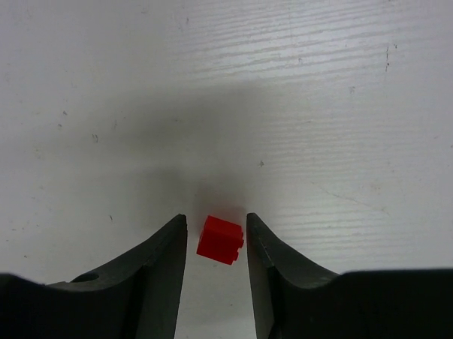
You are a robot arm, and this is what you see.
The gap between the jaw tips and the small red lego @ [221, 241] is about 11 millimetres.
